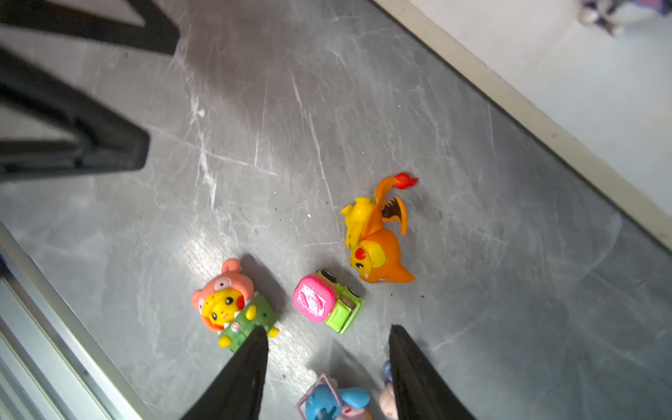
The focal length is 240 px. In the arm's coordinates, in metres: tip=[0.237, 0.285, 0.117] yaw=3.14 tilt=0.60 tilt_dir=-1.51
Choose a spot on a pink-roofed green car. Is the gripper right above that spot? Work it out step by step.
Pink-roofed green car: at (328, 300)
Spot straight below the gripper: (334, 296)
Offset right in the image: about -0.005 m
Offset up in the image: about -0.002 m
Image right, in the arm's axes = (cos(yaw), sin(yaw)) = (cos(3.14), sin(3.14)) = (-1.000, 0.002)
Image up, in the arm's axes = (-sin(yaw), cos(yaw)) = (-0.002, -1.000)
Move = offset right * image right + offset up * image up = -0.005 * (-1.000, 0.002) + (-0.002) * (-0.002, -1.000) = (0.005, 0.002) m
New position = tip + move = (0.237, 0.285) + (0.005, 0.002) = (0.242, 0.287) m
Distance to move = sqrt(0.005^2 + 0.002^2) = 0.005 m
Lined up (within 0.02 m)? 0.005 < 0.02, so yes
